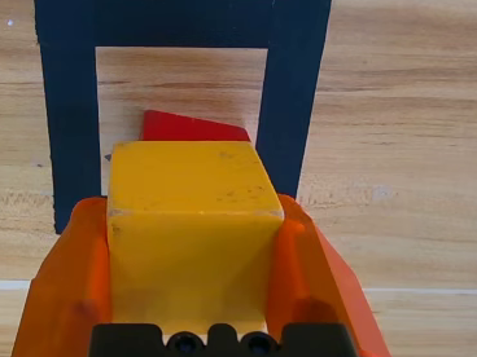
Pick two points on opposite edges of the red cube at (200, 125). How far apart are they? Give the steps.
Real size ≈ 3.6 cm
Edges: (143, 125), (236, 126)
Size in the image = √((236 − 143)² + (126 − 125)²) = 93 px
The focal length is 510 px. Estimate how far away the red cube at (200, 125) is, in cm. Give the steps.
Distance from the camera = focal length × real size ÷ size in the image = 510 × 3.6 ÷ 93 = 19.7 cm
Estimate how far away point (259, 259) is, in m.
0.127
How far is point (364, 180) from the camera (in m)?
0.209
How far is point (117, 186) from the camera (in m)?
0.129
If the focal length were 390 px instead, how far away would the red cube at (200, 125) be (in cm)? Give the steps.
Distance from the camera = focal length × real size ÷ size in the image = 390 × 3.6 ÷ 93 = 15.1 cm
